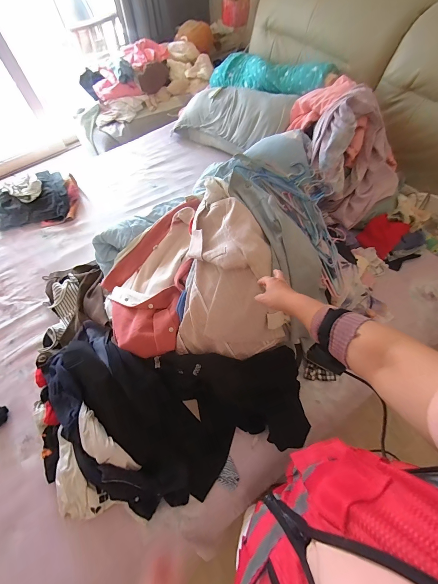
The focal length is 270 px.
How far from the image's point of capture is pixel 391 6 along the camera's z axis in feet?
3.773

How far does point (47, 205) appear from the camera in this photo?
130.3 cm

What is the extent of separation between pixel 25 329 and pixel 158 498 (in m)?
0.766

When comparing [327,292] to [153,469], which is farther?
[327,292]

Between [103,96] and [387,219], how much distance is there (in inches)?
70.85

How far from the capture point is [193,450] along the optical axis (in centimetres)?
77.9

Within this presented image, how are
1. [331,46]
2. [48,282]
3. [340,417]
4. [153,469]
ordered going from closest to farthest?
[153,469], [340,417], [48,282], [331,46]

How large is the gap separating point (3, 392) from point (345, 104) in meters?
1.510

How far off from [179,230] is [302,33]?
4.059 feet

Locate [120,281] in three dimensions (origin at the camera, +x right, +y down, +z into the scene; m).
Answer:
(-0.345, -0.036, 0.947)

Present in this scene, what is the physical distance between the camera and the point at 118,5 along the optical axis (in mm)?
1833

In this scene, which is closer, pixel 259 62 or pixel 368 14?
pixel 368 14

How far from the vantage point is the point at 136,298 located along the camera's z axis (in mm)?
862

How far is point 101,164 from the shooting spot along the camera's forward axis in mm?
1498

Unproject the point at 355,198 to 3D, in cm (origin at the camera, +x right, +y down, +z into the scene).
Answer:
(54.8, -37.3, 108.9)

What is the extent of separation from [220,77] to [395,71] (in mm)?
914

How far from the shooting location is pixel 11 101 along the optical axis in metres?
1.994

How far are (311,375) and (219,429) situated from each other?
1.131 ft

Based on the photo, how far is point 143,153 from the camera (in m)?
1.541

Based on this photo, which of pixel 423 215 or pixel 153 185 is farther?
pixel 153 185

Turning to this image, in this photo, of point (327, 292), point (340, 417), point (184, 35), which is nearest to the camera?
point (340, 417)

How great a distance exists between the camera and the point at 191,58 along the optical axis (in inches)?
73.10

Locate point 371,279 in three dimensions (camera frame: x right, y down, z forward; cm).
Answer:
(58.7, -4.6, 104.1)
